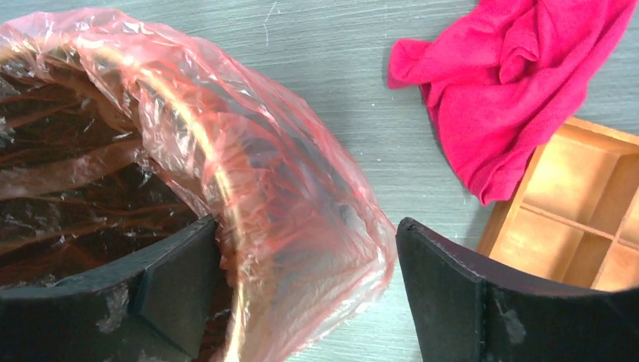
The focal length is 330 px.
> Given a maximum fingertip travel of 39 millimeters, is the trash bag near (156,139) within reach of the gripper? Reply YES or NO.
NO
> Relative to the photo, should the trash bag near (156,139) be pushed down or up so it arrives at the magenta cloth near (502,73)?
Up
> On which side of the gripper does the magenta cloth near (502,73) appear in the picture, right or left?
Right
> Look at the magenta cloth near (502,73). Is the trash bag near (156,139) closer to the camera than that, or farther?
Closer
